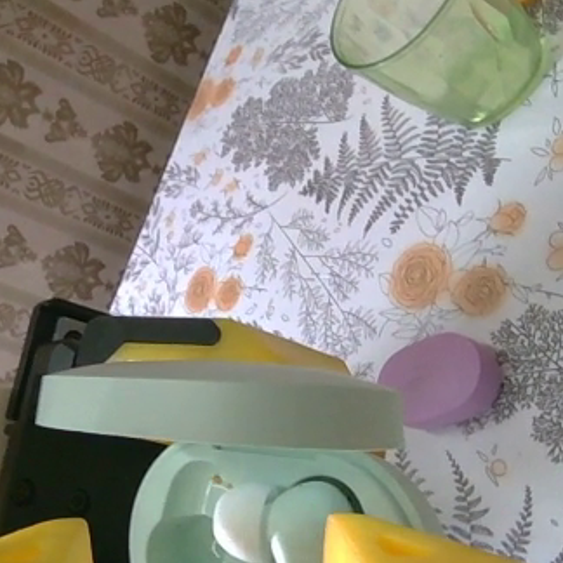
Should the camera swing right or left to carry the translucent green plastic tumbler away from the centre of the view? left
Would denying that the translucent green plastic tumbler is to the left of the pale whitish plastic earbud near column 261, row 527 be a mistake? no
